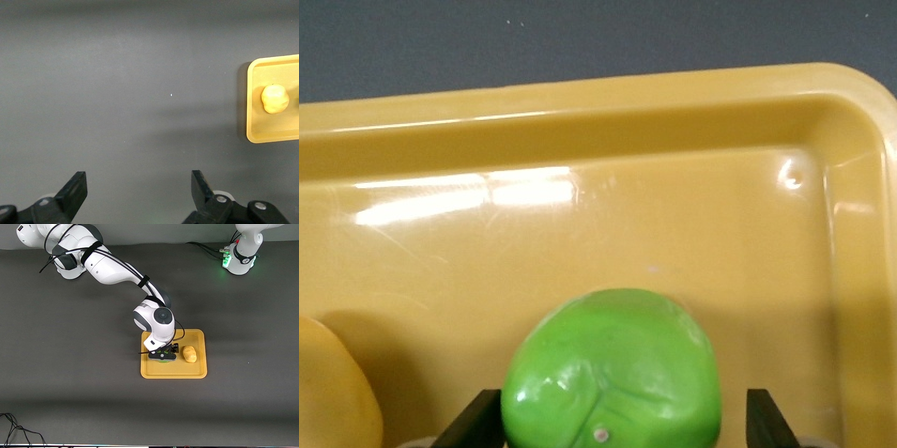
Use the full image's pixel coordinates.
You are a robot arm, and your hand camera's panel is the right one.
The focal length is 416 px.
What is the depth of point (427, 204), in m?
0.188
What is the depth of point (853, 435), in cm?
18.0
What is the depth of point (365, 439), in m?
0.158
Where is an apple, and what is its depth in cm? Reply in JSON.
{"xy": [611, 398], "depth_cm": 11.9}
